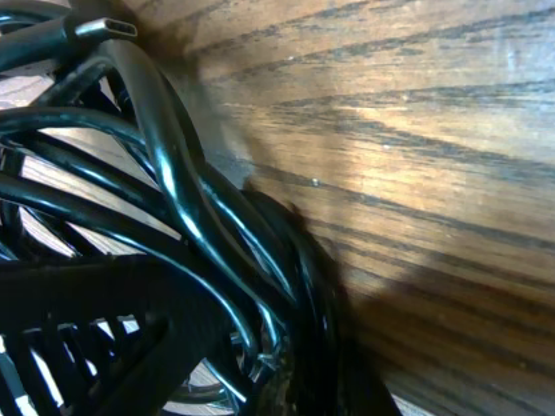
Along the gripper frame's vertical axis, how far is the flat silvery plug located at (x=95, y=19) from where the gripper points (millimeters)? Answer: 67 mm up
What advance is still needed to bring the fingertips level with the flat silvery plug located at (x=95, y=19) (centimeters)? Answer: 3.3 cm
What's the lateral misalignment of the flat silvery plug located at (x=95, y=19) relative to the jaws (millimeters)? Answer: 54 mm left
